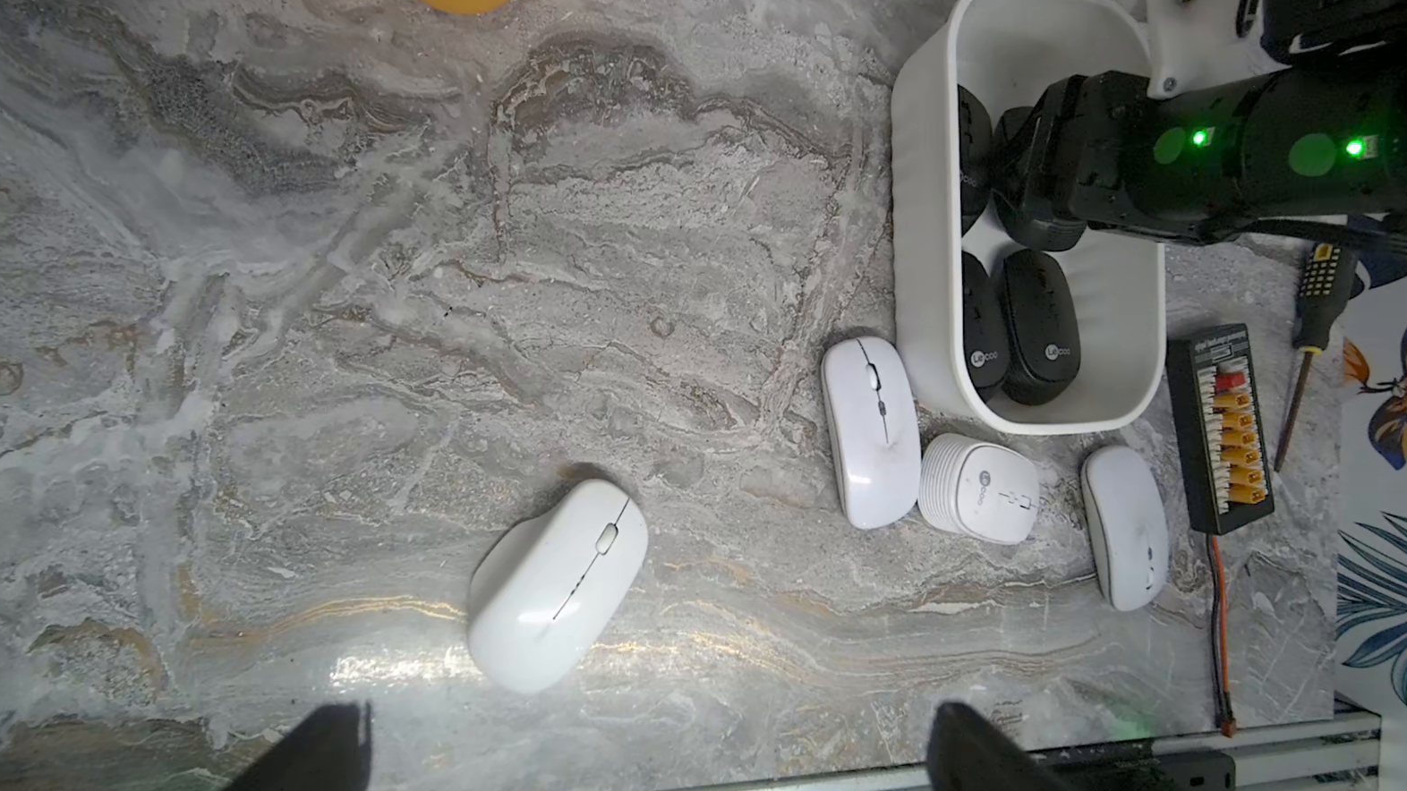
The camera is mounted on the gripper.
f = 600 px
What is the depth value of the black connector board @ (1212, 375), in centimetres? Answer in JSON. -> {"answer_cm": 45.8}
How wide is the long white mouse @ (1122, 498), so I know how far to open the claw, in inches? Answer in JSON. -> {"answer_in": 2.3}
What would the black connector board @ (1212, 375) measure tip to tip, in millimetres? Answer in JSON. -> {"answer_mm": 144}
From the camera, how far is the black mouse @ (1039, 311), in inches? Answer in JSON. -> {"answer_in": 15.6}
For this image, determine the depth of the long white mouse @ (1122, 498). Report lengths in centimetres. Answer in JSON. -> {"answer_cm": 42.6}
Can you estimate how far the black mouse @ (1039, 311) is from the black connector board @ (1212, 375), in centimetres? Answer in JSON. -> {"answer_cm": 18.7}
